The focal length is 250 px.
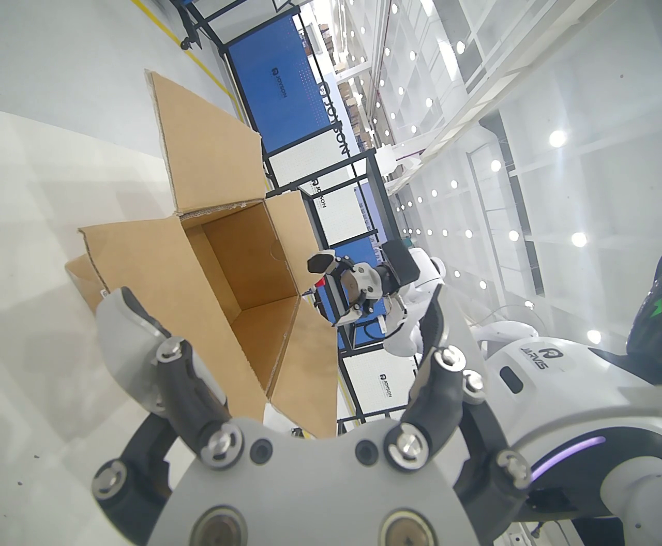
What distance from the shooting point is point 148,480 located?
6.3 centimetres

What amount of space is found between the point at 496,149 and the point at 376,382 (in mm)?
4594

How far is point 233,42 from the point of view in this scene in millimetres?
3005

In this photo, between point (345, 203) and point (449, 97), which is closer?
point (345, 203)

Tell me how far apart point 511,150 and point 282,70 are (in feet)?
13.215

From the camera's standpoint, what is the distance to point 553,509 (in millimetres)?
318

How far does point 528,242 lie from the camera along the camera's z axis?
4.374 meters

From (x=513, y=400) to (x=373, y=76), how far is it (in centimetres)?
675.9

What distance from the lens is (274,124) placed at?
10.455 feet

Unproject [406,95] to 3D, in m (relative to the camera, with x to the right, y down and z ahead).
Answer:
(1.964, -3.985, 5.240)

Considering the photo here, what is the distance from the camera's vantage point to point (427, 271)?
485 millimetres

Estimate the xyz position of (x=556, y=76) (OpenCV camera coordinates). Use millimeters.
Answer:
(3460, -2902, 3151)

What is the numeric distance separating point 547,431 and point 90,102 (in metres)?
1.870

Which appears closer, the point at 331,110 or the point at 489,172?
the point at 331,110

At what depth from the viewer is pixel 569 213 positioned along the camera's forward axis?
142.08 inches

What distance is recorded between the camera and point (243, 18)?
2820 millimetres

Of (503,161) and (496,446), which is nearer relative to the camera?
(496,446)
